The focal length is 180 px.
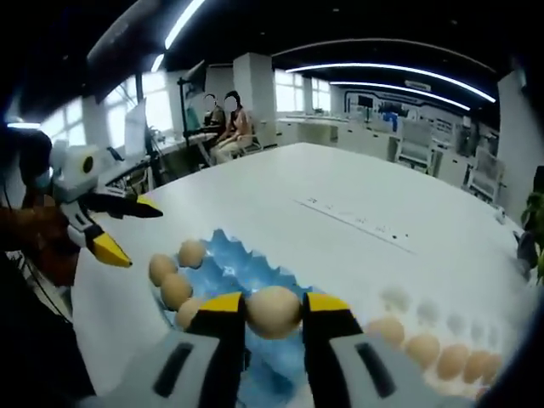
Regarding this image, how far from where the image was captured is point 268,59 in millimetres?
3252

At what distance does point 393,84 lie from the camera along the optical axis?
3835mm

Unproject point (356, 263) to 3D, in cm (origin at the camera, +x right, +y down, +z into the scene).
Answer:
(12.7, 8.2, 24.8)

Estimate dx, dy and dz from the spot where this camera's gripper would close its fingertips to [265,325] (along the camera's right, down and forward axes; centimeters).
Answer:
(-1.7, 1.3, -3.8)

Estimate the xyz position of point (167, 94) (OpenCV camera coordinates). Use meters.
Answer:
(-2.553, -2.771, 3.035)

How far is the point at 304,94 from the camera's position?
527.1cm

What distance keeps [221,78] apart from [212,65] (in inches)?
19.22

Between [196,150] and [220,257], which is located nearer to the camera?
[220,257]

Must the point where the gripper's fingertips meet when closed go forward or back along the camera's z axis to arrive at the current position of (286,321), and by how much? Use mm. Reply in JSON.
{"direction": "back", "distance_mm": 35}

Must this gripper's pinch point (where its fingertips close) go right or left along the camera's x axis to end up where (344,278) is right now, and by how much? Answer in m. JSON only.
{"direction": "right", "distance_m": 0.088}

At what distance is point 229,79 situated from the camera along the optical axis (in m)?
3.836

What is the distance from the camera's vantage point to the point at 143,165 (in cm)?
53.2

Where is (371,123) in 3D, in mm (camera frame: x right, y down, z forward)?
(1408, -1254, 2081)

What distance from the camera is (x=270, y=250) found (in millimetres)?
287

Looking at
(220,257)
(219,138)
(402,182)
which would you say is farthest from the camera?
(219,138)

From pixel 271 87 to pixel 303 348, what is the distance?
15.880 feet

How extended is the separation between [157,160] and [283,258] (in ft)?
2.250

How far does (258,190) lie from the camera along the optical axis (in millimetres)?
479

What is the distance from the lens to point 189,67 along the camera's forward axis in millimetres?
3065

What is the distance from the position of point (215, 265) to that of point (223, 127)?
2.476m

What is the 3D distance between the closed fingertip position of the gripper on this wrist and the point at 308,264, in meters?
0.136

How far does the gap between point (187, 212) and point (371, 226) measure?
0.417 metres

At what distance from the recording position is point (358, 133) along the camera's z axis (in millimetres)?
2113

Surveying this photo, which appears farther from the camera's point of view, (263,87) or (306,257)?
(263,87)

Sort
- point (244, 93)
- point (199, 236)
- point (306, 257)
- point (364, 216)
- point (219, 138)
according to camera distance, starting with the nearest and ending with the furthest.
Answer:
point (306, 257) < point (199, 236) < point (364, 216) < point (219, 138) < point (244, 93)

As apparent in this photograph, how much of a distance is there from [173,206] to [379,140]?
2.400 metres

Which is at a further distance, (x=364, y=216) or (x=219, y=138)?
(x=219, y=138)
